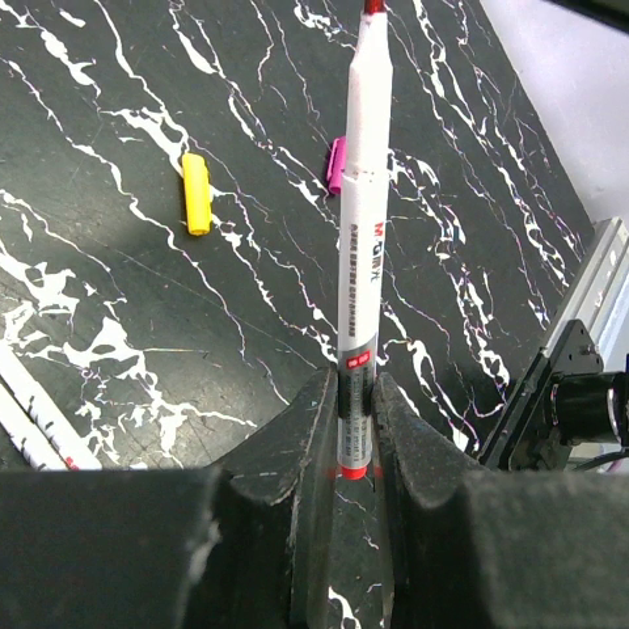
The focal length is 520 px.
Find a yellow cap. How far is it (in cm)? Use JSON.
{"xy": [195, 176], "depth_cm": 27.3}
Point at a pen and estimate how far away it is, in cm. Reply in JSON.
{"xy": [364, 182], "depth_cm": 10.4}
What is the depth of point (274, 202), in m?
0.315
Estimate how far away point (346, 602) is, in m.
0.302
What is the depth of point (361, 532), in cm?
31.6
